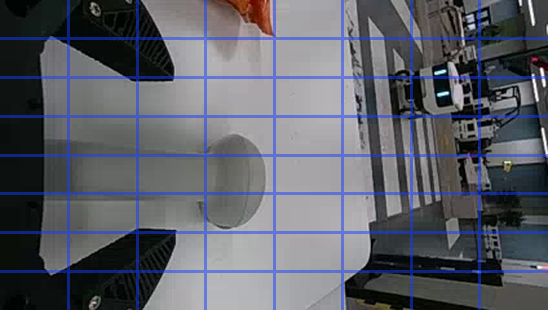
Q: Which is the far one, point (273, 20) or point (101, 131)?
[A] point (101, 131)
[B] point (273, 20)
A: B
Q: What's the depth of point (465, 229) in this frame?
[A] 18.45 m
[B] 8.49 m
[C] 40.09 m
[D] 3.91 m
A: B
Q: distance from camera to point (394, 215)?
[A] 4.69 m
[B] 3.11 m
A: B
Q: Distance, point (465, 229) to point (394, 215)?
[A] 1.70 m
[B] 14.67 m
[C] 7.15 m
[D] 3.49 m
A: C
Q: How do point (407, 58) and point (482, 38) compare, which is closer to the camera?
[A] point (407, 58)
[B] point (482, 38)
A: A
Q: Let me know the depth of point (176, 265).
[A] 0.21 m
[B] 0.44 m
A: A
